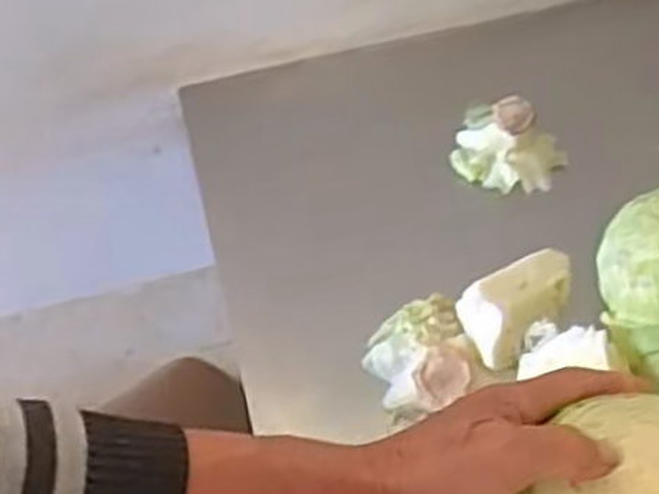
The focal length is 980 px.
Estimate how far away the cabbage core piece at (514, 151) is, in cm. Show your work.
Endpoints: (448, 156), (566, 156)
Real size ≈ 7.8 cm
Size in pixels = 566 - 448 = 118 px
Distance from the camera = focal length × real size / size in pixels = 980 × 7.8 / 118 = 64.8 cm
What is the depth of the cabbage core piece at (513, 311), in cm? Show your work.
Endpoints: (458, 319), (570, 263)
Real size ≈ 7.2 cm
Size in pixels = √((570 - 458)² + (319 - 263)²) = 125 px
Distance from the camera = focal length × real size / size in pixels = 980 × 7.2 / 125 = 56.4 cm
